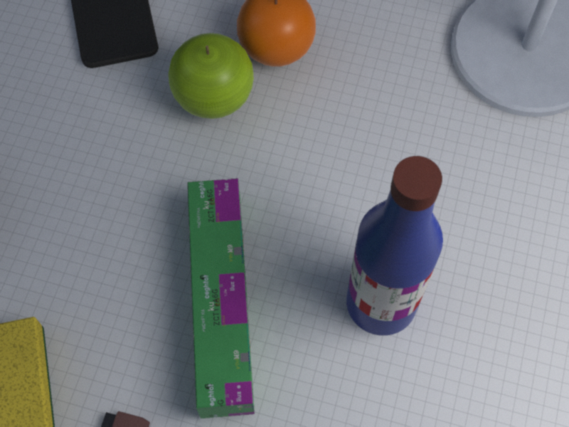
The spot at pixel (417, 194) closer than 26 centimeters to the lens? (Y/N)
N
How much distance separates the camera from the bottle at (396, 250) (centimetres)? Number only.
59.9
Check whether the spot at pixel (415, 164) lies at a greater depth than the spot at pixel (524, 107). (Y/N)
N
Next, the distance between the box at (219, 300) and the spot at pixel (183, 99). (Unit: centimetres) Number only.
18.9
From this vantage point, how far off is the spot at pixel (567, 347) (centimetres)? Number only.
73.8
Find the distance between the box at (219, 300) and the camera. (Unit: centimetres) Number only.
71.4
How far are the bottle at (396, 250) and the spot at pixel (344, 406) from each other (centimetres)? Number only.
17.8
